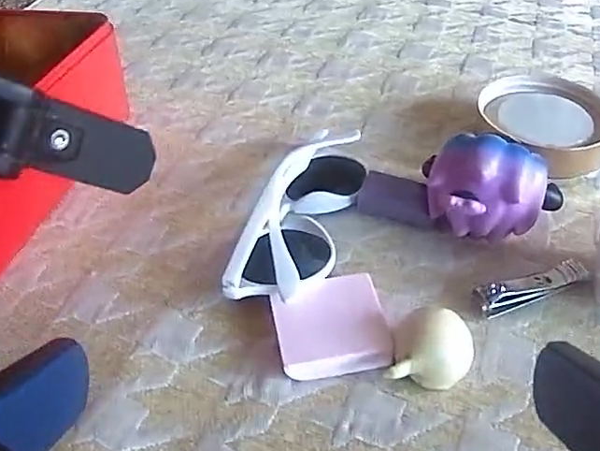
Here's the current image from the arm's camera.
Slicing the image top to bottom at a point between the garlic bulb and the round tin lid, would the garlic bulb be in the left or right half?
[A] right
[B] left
[B]
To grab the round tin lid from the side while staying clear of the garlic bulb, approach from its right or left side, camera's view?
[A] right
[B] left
[A]
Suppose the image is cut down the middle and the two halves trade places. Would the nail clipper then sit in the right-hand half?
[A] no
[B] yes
[A]
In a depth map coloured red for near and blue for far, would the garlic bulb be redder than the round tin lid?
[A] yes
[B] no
[A]
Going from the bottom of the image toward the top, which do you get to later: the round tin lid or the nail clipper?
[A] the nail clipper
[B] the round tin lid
[B]
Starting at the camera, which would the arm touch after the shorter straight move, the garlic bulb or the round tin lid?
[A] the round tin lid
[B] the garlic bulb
[B]
